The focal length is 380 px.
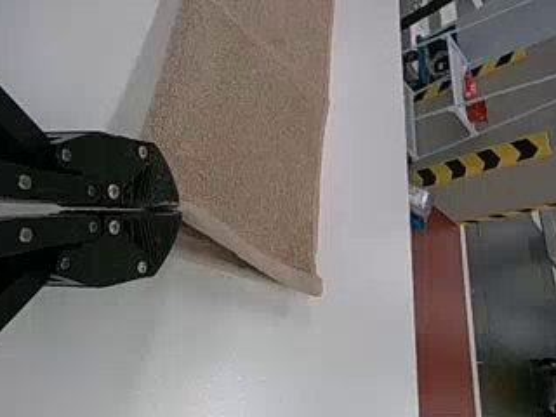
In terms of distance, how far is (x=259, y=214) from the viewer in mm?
303

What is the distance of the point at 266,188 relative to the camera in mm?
315

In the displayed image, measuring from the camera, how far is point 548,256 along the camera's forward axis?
17.932 ft

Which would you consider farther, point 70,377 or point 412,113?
point 412,113

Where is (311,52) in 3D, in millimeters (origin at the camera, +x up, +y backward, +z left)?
(172, -414, -38)

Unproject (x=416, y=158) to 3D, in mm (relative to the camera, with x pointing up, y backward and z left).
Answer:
(320, -2371, -894)

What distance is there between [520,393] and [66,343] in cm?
411.2

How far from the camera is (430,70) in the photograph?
8.529ft

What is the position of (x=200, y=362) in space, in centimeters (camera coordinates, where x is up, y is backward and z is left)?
(-9.7, -24.1, 4.8)

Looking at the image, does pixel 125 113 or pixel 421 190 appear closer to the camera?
pixel 125 113

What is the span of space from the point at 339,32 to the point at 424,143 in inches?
83.26

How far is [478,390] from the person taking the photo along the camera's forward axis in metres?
2.592

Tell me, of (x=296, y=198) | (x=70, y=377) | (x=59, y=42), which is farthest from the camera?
(x=296, y=198)

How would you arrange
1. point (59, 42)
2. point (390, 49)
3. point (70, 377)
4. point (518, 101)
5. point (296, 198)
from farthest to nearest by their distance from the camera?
1. point (518, 101)
2. point (390, 49)
3. point (296, 198)
4. point (59, 42)
5. point (70, 377)

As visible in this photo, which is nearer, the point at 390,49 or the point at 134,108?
the point at 134,108

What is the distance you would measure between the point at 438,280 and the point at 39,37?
2.667 metres

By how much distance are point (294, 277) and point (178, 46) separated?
0.197 meters

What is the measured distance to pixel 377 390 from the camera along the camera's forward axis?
1.174ft

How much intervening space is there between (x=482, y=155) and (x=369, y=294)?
80.76 inches

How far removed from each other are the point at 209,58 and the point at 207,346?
21.9 cm

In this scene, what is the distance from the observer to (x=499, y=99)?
2.121 meters

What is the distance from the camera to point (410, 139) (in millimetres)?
2372

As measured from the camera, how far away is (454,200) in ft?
8.250
